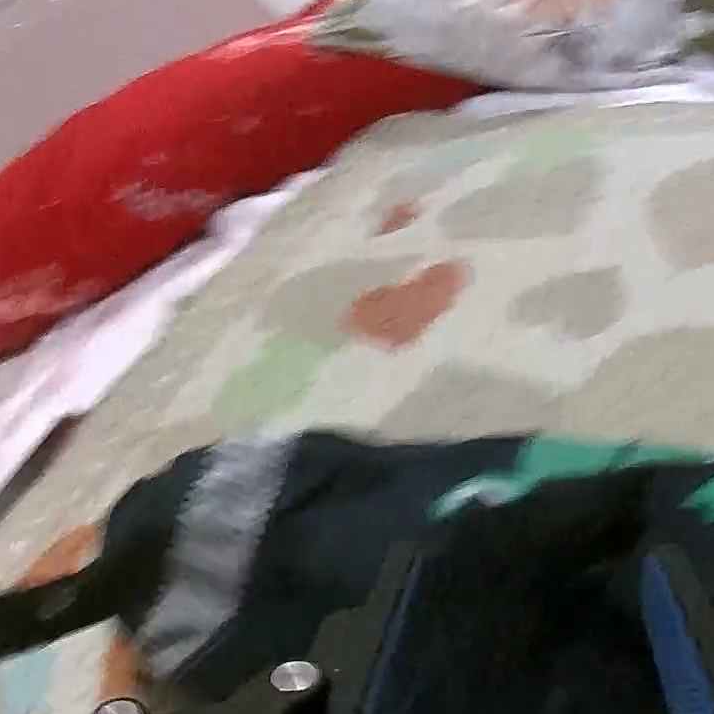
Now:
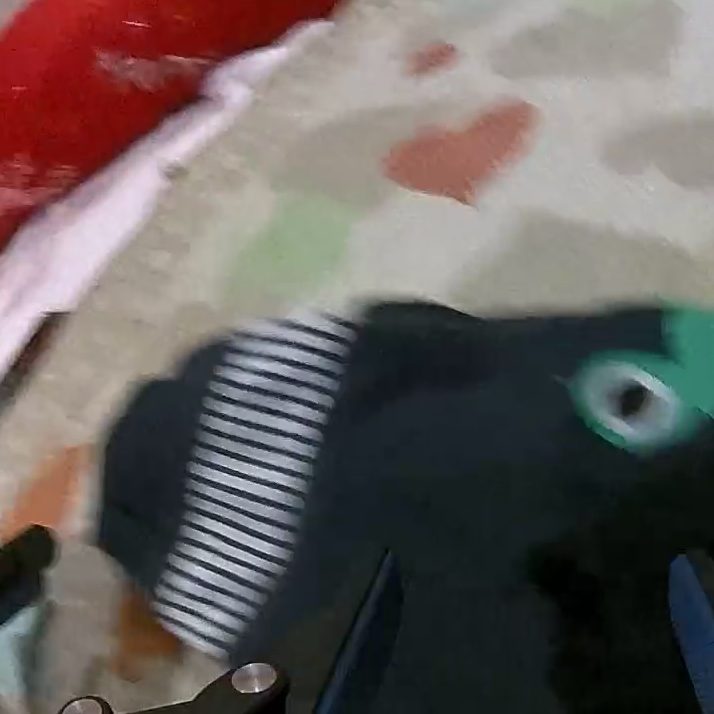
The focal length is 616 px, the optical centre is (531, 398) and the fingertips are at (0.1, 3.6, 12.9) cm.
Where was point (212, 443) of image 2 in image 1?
[188, 527]
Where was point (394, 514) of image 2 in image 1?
[326, 590]
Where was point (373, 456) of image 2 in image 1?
[302, 547]
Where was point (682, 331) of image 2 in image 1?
[533, 454]
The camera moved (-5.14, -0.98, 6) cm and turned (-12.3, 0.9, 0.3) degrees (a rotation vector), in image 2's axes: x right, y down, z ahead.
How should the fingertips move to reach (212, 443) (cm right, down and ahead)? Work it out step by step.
In image 1: (188, 527)
Lens distortion: too large to triangulate
Depth ≈ 20.0 cm
Right of the camera ≈ -11.5 cm
Down from the camera ≈ 1.6 cm
From the fingertips = (right, down, depth) - fingertips = (-11.5, 1.6, 20.0) - (0.1, 3.6, 12.9) = (-11.6, -2.0, 7.1) cm
If I closed now, would that point be between the fingertips? no
